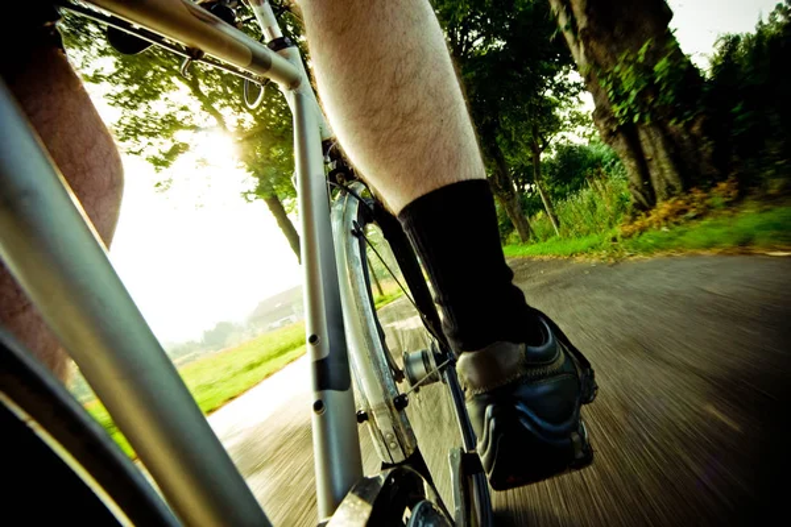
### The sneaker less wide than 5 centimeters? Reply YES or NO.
NO

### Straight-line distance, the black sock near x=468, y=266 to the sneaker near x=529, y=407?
14.4 centimeters

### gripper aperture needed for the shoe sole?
10.1 centimeters

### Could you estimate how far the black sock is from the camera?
37.3 centimeters

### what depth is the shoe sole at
38.0 centimeters

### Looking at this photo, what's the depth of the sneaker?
38.4 centimeters

